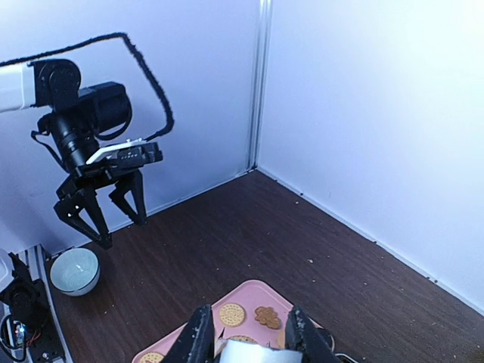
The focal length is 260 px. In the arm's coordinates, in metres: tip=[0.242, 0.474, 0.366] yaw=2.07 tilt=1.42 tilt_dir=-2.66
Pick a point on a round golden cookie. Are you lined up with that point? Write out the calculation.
Round golden cookie: pixel (231, 314)
Spot straight below the gripper: below the image
Gap right in the image ≈ -0.009 m
Gap up in the image ≈ 0.177 m
Image right, in the arm's axes = (cos(yaw), sin(yaw)) = (cos(2.07), sin(2.07)) = (-0.479, 0.878)
Image up, in the arm's axes = (-sin(yaw), cos(yaw)) = (-0.878, -0.479)
Move = gap right · image right + gap up · image up = -0.009 · (-0.479, 0.878) + 0.177 · (-0.878, -0.479) = (-0.151, -0.093) m
Goal = tip + move = (0.242, 0.474) + (-0.151, -0.093) = (0.091, 0.381) m
Distance to move = √((-0.151)² + (-0.093)²) = 0.177 m
Lined up (within 0.02 m)? 0.177 ≥ 0.02, so no
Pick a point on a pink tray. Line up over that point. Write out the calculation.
Pink tray: pixel (254, 294)
Spot straight below the gripper: below the image
Gap right in the image ≈ 0.035 m
Gap up in the image ≈ 0.228 m
Image right, in the arm's axes = (cos(yaw), sin(yaw)) = (cos(2.07), sin(2.07)) = (-0.479, 0.878)
Image up, in the arm's axes = (-sin(yaw), cos(yaw)) = (-0.878, -0.479)
Move = gap right · image right + gap up · image up = 0.035 · (-0.479, 0.878) + 0.228 · (-0.878, -0.479) = (-0.217, -0.078) m
Goal = tip + move = (0.242, 0.474) + (-0.217, -0.078) = (0.025, 0.396) m
Distance to move = √((-0.217)² + (-0.078)²) = 0.231 m
Lined up before moving (within 0.02 m)? 0.231 ≥ 0.02, so no
